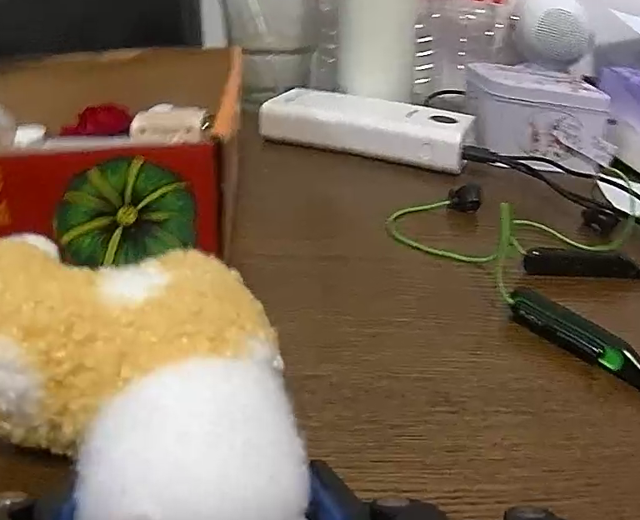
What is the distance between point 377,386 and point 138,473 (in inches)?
5.02

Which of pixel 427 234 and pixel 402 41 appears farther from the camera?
pixel 402 41

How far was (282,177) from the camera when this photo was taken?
38.9cm

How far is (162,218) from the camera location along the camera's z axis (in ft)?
0.780

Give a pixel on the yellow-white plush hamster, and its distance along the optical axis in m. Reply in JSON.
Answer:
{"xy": [119, 383], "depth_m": 0.126}

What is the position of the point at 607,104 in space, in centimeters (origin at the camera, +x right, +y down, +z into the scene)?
(21.8, -11.8, 42.1)

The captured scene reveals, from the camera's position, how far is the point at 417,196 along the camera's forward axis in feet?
1.222

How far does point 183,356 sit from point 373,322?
5.20 inches

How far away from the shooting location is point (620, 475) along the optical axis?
0.183 metres

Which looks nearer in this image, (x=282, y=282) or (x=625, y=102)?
(x=282, y=282)

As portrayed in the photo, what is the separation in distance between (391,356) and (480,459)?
0.190ft

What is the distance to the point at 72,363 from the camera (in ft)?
0.415

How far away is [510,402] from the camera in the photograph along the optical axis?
0.213m

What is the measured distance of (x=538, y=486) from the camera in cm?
17.9

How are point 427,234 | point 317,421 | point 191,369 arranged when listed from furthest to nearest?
1. point 427,234
2. point 317,421
3. point 191,369

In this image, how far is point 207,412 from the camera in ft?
0.380

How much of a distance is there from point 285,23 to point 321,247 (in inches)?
11.08

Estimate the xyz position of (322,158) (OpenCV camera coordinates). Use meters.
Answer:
(0.003, -0.069, 0.423)
